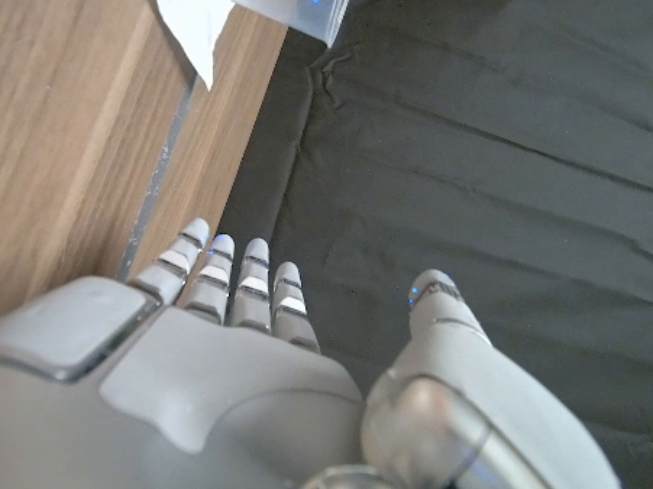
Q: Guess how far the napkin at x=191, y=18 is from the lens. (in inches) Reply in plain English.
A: The z-distance from the camera to the napkin at x=191, y=18 is 7.8 inches.
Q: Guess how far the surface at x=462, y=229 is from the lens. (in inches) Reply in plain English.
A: The z-distance from the camera to the surface at x=462, y=229 is 21.6 inches.
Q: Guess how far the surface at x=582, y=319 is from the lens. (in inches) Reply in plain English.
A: The z-distance from the camera to the surface at x=582, y=319 is 22.5 inches.
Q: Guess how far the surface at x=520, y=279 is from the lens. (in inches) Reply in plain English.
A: The z-distance from the camera to the surface at x=520, y=279 is 22.0 inches.
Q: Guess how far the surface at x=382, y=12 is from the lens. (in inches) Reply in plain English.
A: The z-distance from the camera to the surface at x=382, y=12 is 22.0 inches.
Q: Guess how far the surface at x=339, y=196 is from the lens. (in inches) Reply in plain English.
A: The z-distance from the camera to the surface at x=339, y=196 is 20.5 inches.
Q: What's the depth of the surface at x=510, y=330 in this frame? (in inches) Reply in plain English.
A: From the viewpoint of this photo, the surface at x=510, y=330 is 21.7 inches away.
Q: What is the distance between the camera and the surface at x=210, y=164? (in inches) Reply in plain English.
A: From the viewpoint of this photo, the surface at x=210, y=164 is 13.6 inches away.
